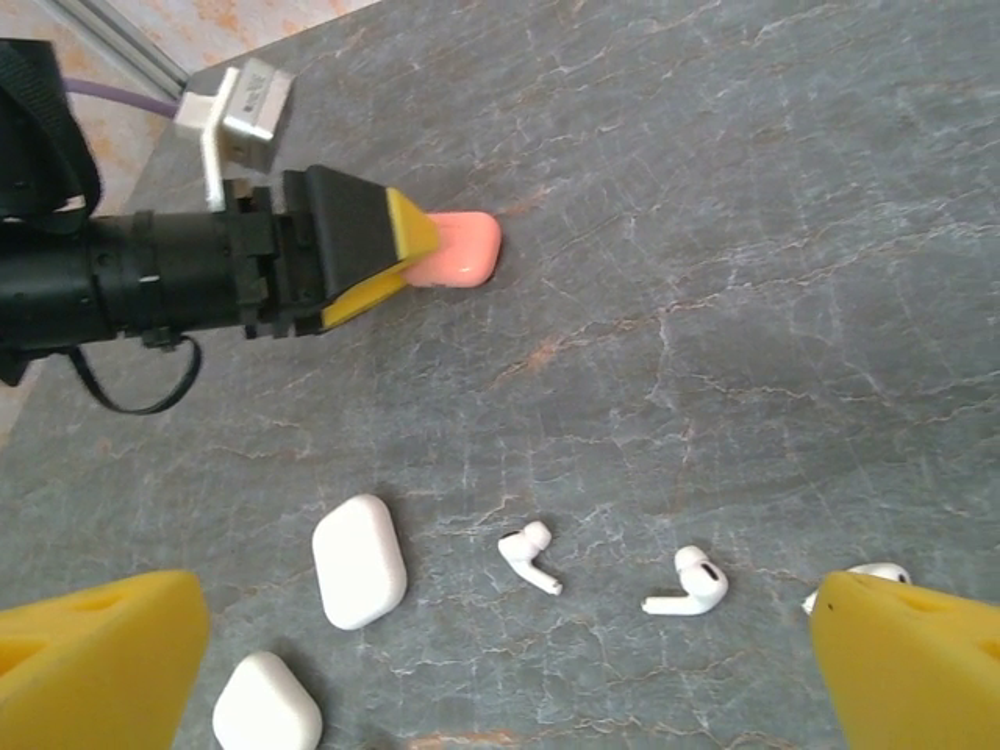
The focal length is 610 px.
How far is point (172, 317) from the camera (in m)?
0.262
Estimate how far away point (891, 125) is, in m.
0.264
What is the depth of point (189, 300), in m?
0.261
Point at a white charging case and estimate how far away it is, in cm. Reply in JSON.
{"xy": [355, 546], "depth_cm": 29.1}
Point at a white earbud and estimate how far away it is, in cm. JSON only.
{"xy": [707, 585], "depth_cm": 21.7}
